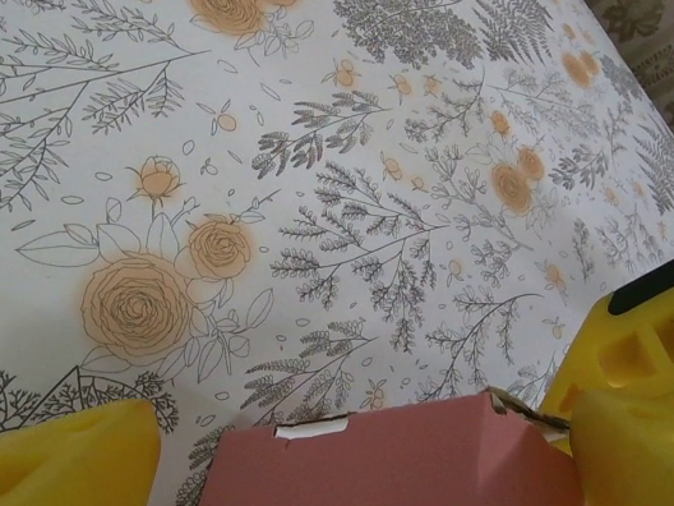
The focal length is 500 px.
Of the surface at (644, 244) and the surface at (608, 427), the one sitting further away is the surface at (644, 244).
A straight line from the surface at (608, 427) to the surface at (541, 344) would be 24.1 cm long.
The actual distance between the surface at (644, 244) and the surface at (426, 251) is close to 26.0 cm.
From the lens, the surface at (426, 251) is about 28.0 cm away.
The estimated depth of the surface at (541, 344) from the camera is 30.5 cm.
The depth gap between the surface at (601, 422) and the farther surface at (571, 224) is 29.0 cm.
The surface at (572, 490) appears at a camera distance of 8.9 cm.
